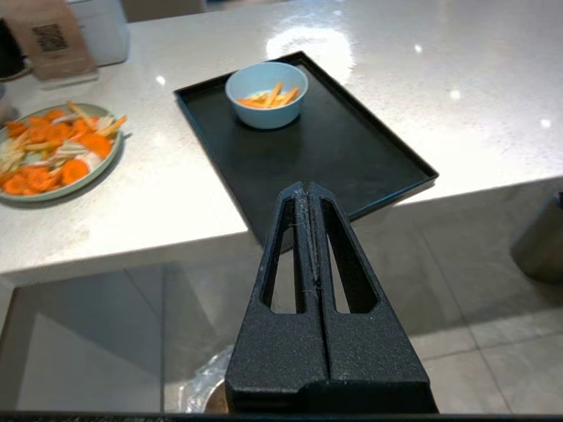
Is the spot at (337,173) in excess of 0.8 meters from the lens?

No

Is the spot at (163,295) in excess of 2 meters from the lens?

No

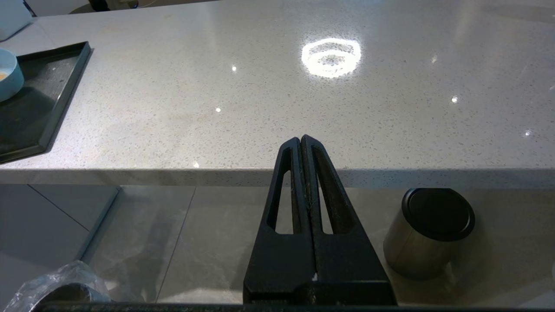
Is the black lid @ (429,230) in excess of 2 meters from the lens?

No

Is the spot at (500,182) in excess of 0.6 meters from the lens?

No

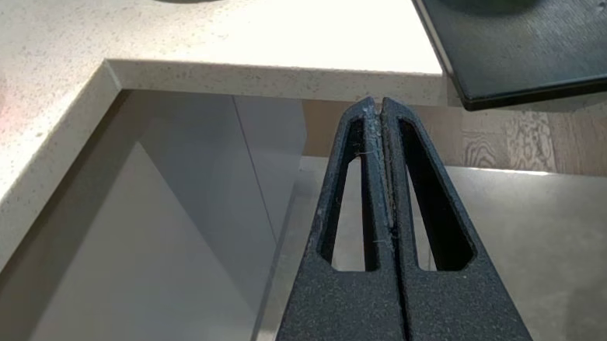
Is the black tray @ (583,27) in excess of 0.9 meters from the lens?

No

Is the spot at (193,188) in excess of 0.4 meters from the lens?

Yes

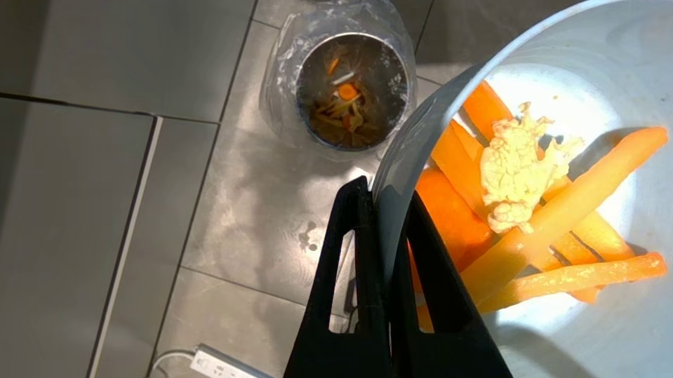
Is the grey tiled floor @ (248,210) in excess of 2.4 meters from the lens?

No

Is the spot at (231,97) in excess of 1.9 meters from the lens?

No

